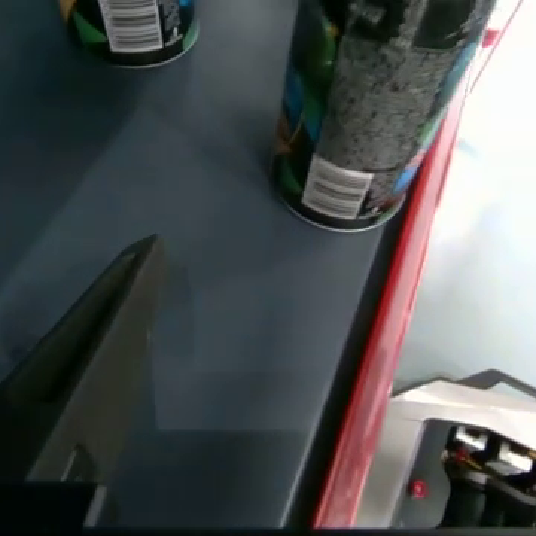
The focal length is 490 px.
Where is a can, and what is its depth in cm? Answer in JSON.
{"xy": [383, 52], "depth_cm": 13.3}
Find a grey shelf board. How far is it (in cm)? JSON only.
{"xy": [34, 155], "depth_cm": 21.6}
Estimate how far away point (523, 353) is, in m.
1.043
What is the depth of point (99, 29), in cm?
22.5
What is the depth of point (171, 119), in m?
0.236
